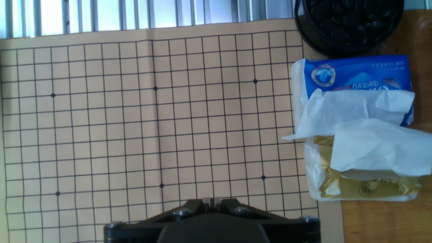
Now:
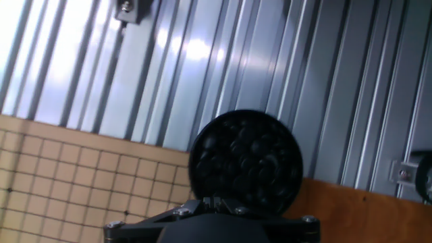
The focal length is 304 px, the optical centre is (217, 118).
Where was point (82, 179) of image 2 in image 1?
[210, 64]
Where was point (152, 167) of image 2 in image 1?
[264, 39]
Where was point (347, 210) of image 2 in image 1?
out of view
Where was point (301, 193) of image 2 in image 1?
[397, 26]
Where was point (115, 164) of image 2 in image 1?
[233, 44]
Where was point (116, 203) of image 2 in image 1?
[244, 76]
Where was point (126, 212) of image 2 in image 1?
[255, 81]
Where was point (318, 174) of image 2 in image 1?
[406, 7]
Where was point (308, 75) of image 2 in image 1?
out of view
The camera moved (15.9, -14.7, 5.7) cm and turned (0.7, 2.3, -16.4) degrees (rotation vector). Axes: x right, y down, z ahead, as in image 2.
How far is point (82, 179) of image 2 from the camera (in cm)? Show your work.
In image 1: (210, 64)
Lens distortion: small
Without the rotation = (210, 64) rotated by (-0.7, -2.3, 16.4) degrees = (213, 66)
Shift in x = 213 - 82 = 131 px
Pixels from centre = 213 - 217 = -4 px
Depth = (focal length * move right - pixels from centre * move ahead) / shift = (304 * 15.9 - (-4) * 5.7) / 131 = (4833.6 - (-22.8)) / 131 = 4856.4 / 131 = 37.1 cm
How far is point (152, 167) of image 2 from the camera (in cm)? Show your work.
In image 1: (264, 39)
Lens distortion: small
Without the rotation = (264, 39) rotated by (-0.7, -2.3, 16.4) degrees = (271, 58)
Shift in x = 271 - 152 = 119 px
Pixels from centre = 271 - 217 = 54 px
Depth = (focal length * move right - pixels from centre * move ahead) / shift = (304 * 15.9 - 54 * 5.7) / 119 = (4833.6 - 307.8) / 119 = 4525.8 / 119 = 38.0 cm
